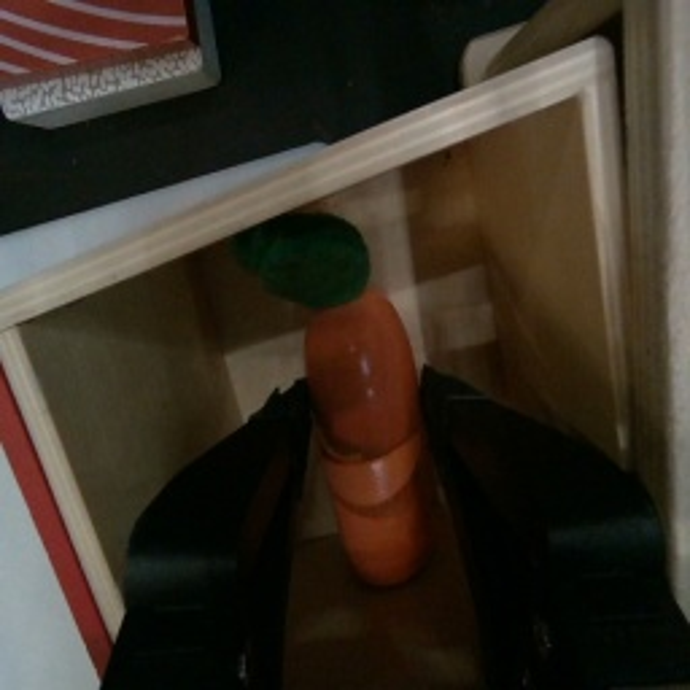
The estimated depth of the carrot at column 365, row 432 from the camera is 12.4 cm.
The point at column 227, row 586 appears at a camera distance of 7.0 cm.
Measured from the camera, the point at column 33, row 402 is 7.9 cm away.
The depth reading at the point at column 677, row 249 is 6.1 cm.
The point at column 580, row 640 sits 6.6 cm from the camera.
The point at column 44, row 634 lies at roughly 20.0 cm from the camera.
